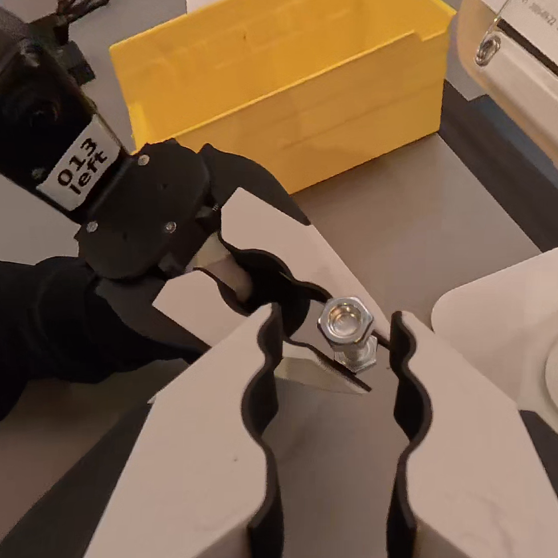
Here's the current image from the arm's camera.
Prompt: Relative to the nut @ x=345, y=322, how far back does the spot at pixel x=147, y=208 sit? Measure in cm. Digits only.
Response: 8.2

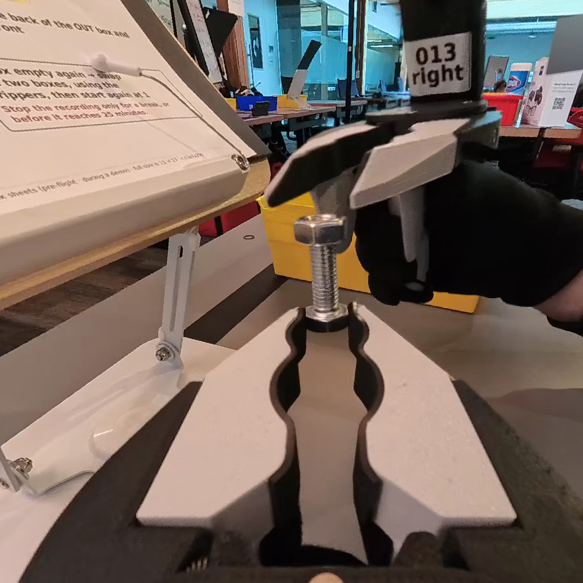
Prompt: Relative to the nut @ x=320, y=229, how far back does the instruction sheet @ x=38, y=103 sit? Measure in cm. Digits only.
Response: 8.3

